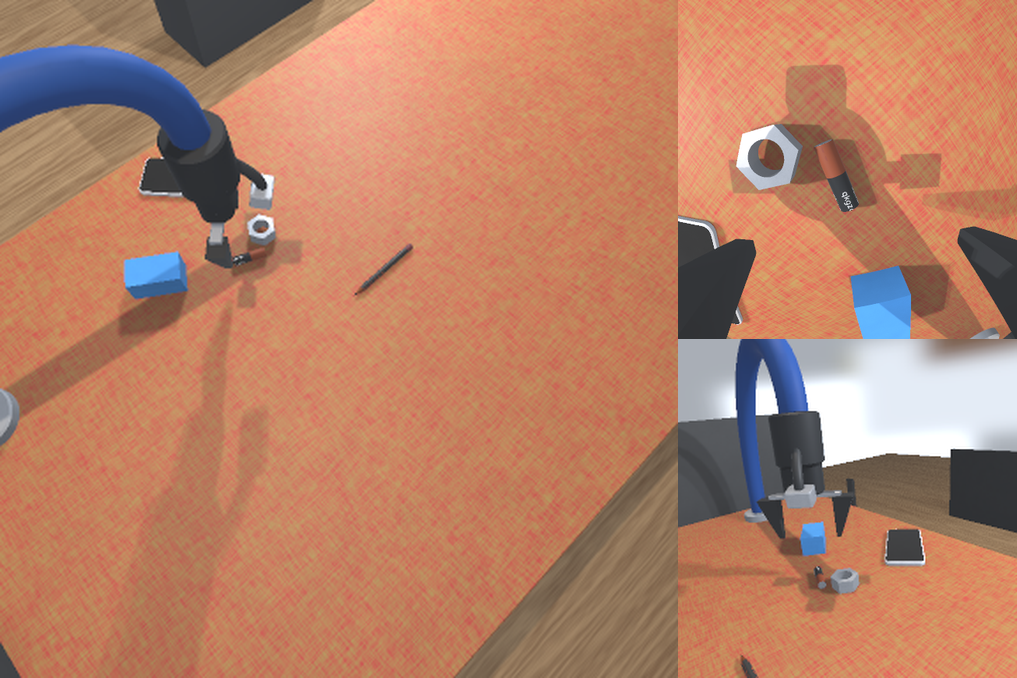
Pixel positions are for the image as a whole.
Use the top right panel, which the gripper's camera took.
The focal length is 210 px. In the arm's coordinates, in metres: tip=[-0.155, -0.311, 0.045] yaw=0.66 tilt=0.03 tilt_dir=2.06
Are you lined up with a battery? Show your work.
Battery: pixel (836, 175)
Where the gripper would land: (849, 193)
Gap right in the picture ≈ -0.009 m
Gap up in the picture ≈ 0.013 m
Picture right, in the arm's axes = (cos(yaw), sin(yaw)) = (cos(0.66), sin(0.66)) = (0.790, 0.613)
Picture up, in the arm's axes = (-sin(yaw), cos(yaw)) = (-0.613, 0.790)
Move = gap right × picture right + gap up × picture up = -0.009 × (0.790, 0.613) + 0.013 × (-0.613, 0.790) = (-0.015, 0.005) m
New position = tip + move = (-0.155, -0.311) + (-0.015, 0.005) = (-0.170, -0.306) m
Distance to move = √((-0.015)² + 0.005²) = 0.016 m
Lined up (within 0.02 m)? 0.016 < 0.02, so yes
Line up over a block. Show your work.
Block: pixel (882, 306)
Where the gripper would land: (849, 193)
Gap right in the picture ≈ 0.024 m
Gap up in the picture ≈ -0.090 m
Picture right, in the arm's axes = (cos(yaw), sin(yaw)) = (cos(0.66), sin(0.66)) = (0.790, 0.613)
Picture up, in the arm's axes = (-sin(yaw), cos(yaw)) = (-0.613, 0.790)
Move = gap right × picture right + gap up × picture up = 0.024 × (0.790, 0.613) + (-0.090) × (-0.613, 0.790) = (0.074, -0.056) m
New position = tip + move = (-0.155, -0.311) + (0.074, -0.056) = (-0.081, -0.367) m
Distance to move = √(0.074² + (-0.056)²) = 0.093 m
Lined up before moving (within 0.02 m)? 0.093 ≥ 0.02, so no
